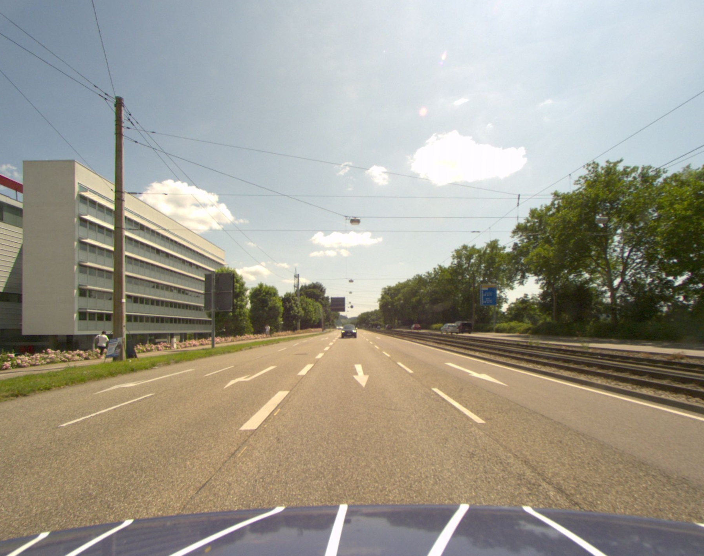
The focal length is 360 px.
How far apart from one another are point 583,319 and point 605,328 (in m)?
9.14

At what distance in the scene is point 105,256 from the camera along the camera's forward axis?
56.7m

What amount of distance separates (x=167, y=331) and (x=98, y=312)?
20.2 m

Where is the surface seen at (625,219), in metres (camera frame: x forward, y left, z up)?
(33.35, -24.25, 4.96)

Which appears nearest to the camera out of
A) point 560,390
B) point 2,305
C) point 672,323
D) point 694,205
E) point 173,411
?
point 173,411

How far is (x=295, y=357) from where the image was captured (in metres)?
18.7

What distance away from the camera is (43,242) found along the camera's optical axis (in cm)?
5069

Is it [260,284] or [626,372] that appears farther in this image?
[260,284]

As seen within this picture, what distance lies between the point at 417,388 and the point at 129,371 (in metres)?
10.7

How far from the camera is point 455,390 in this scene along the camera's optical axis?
8446mm

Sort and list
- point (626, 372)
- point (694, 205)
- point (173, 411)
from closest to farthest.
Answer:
point (173, 411) < point (626, 372) < point (694, 205)

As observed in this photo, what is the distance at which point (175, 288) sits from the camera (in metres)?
77.7

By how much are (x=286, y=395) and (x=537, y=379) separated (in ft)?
23.4

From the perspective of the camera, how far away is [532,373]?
10.6 m

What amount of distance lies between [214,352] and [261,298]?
2911cm

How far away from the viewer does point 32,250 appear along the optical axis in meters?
50.6

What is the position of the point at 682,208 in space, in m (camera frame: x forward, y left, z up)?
(25.32, -22.11, 4.44)

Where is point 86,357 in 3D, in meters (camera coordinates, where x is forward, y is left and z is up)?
(17.84, 13.81, -4.17)

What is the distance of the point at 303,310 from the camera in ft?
209

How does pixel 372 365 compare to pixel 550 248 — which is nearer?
pixel 372 365

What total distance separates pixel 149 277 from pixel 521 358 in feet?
220

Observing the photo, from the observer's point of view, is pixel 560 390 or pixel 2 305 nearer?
pixel 560 390

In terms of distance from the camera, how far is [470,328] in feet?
170
